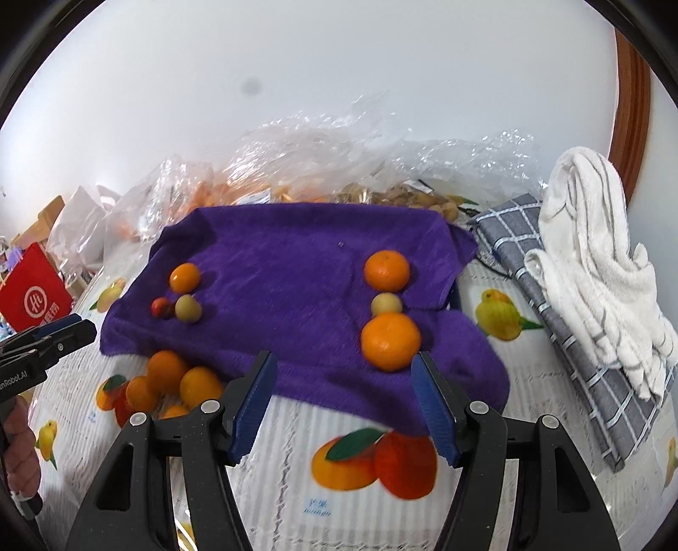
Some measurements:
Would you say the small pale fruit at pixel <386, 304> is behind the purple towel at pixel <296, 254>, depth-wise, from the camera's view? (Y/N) N
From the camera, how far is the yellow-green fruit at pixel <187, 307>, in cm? 21.1 centimeters
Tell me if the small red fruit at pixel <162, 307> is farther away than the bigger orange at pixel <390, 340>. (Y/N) Y
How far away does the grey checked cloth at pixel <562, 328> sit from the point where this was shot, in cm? 16.8 centimeters
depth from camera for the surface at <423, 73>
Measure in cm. 25.8 centimeters
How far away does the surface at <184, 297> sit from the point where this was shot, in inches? 8.4 inches
